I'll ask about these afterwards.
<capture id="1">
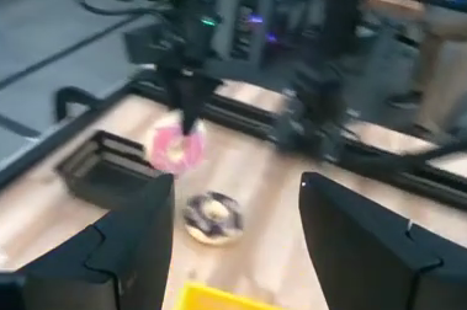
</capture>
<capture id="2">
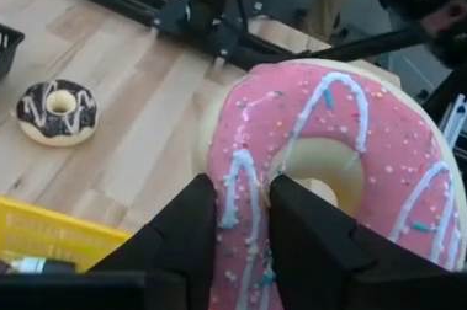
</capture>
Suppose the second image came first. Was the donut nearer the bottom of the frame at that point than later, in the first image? no
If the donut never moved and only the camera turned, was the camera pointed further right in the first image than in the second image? no
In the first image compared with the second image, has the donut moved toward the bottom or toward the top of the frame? toward the bottom
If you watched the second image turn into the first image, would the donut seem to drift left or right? right
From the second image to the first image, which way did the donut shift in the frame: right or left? right
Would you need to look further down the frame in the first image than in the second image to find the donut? yes
